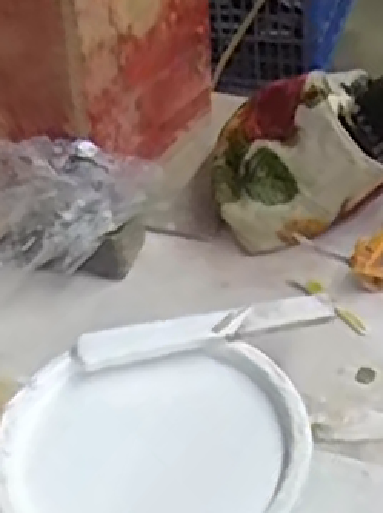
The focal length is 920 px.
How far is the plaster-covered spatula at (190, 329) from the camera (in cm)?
72.2
